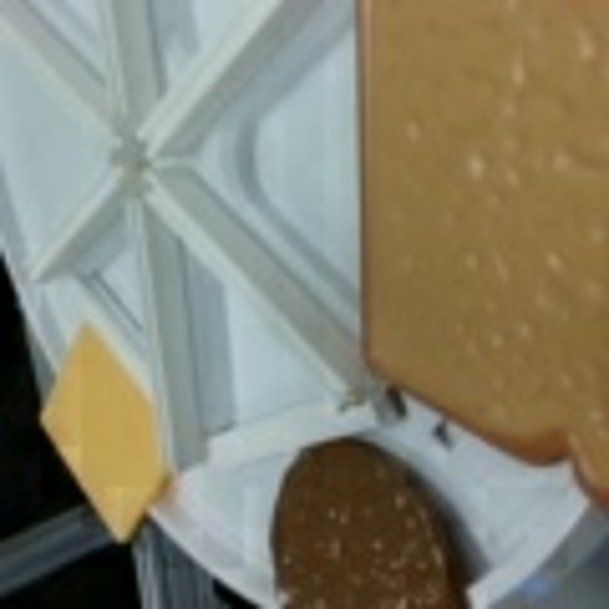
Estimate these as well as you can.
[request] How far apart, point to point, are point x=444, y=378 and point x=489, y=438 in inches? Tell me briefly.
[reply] Straight line: 0.6 inches.
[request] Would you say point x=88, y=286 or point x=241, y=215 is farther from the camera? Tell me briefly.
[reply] The farther one is point x=88, y=286.
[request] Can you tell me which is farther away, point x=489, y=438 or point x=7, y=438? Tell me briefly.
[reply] Point x=7, y=438.
